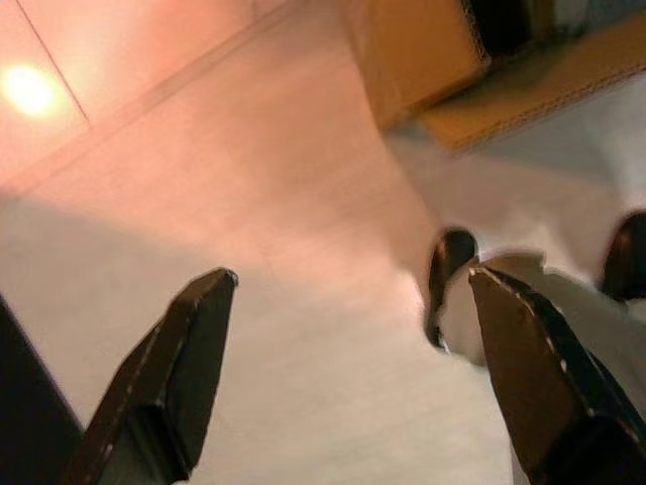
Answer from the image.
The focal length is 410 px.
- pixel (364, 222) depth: 24.9in
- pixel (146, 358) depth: 2.9in
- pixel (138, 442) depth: 2.6in
